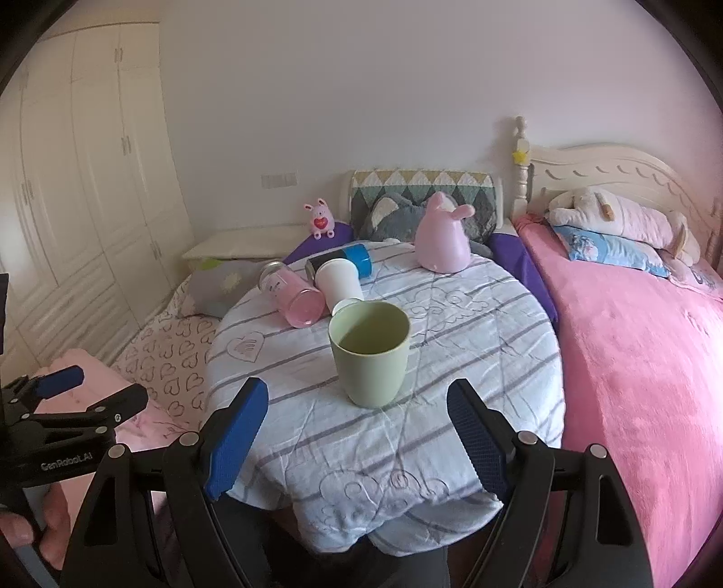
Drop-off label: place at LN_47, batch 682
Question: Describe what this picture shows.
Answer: A gripper reaches toward a cloth-covered round table holding cups and pink figures in a bedroom with white cupboards.

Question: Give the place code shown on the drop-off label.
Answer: The place code on the label is LN_47.

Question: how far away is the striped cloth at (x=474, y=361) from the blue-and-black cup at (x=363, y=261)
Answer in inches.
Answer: 10.4 inches

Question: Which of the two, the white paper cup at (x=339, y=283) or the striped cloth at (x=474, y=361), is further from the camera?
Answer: the white paper cup

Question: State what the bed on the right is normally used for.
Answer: It is normally used for sleeping or resting on.

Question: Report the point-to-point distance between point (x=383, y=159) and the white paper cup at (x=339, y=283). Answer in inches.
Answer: 43.7 inches

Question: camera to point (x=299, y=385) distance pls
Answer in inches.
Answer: 13.1 inches

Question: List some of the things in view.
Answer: Cups, table, bed, pillows, cupboards, gripper

